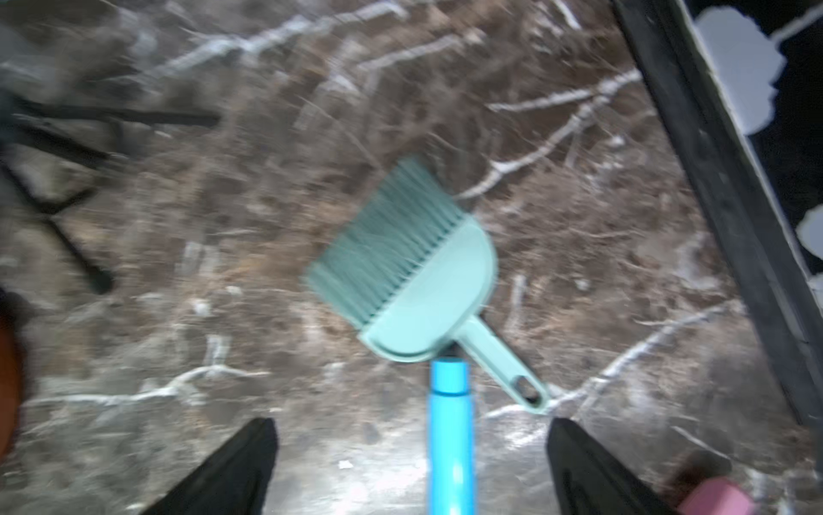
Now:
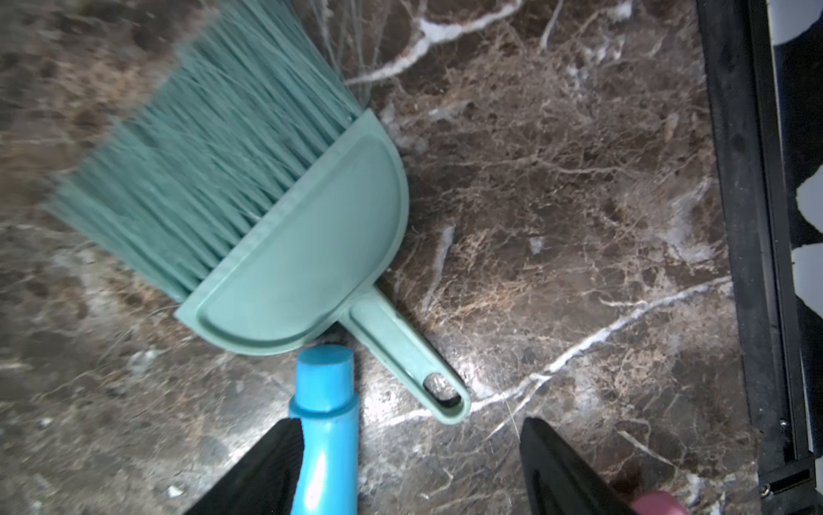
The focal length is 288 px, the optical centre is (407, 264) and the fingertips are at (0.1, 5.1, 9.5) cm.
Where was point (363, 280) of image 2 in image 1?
[468, 312]
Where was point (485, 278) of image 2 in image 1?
[548, 308]
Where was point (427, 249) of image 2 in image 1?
[506, 291]
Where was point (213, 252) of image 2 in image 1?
[380, 298]
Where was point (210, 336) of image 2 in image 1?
[379, 350]
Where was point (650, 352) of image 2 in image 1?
[684, 359]
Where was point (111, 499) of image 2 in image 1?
[304, 468]
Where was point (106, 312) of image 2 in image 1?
[314, 338]
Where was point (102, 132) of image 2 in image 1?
[322, 236]
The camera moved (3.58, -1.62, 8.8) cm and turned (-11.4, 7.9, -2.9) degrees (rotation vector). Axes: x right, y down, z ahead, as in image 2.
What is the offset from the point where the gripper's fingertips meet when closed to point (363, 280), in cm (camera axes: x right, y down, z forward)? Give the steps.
In image 1: (468, 312)
Lens distortion: small
Corrected for the turn = (468, 312) rotated by (11.4, -7.9, 2.9) degrees = (426, 256)
Parallax in x = 426 - 363 = 63 px
Pixels from centre = 426 - 407 = 19 px
Depth = (focal length * move right - pixels from centre * move ahead) / parallax = (288 * 3.58 - 19 * 8.8) / 63 = (1031.04 - 167.2) / 63 = 863.84 / 63 = 13.7 cm
Right of the camera = (x - centre x) * depth / focal length = (363 - 407) * 13.7 / 288 = -2.1 cm
Down from the camera = (y - centre y) * depth / focal length = (280 - 264) * 13.7 / 288 = 0.8 cm
Offset = (right, down, depth) - fingertips = (-2.1, 0.8, 13.7) - (0.1, 5.1, 9.5) = (-2.2, -4.3, 4.2) cm
Between the fingers? no
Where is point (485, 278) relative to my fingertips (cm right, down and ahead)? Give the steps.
In image 1: (548, 308)
Lens distortion: small, but non-square pixels can throw off triangulation
Estimated depth ≈ 14.7 cm
Right of the camera = (x - centre x) * depth / focal length = (485 - 407) * 14.7 / 288 = 4.0 cm
Down from the camera = (y - centre y) * depth / focal length = (278 - 264) * 14.7 / 288 = 0.7 cm
Offset = (right, down, depth) - fingertips = (4.0, 0.7, 14.7) - (0.1, 5.1, 9.5) = (3.9, -4.4, 5.2) cm
Between the fingers? no
